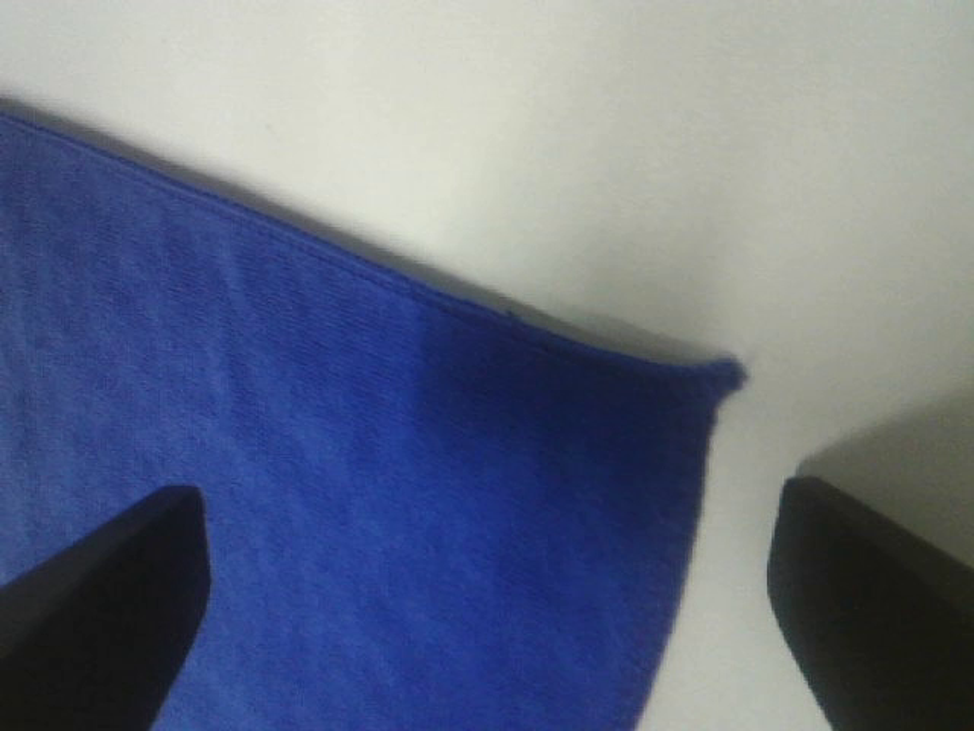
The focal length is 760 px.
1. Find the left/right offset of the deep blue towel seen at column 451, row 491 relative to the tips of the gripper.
Left 0.7 centimetres
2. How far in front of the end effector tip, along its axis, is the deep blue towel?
3.8 centimetres
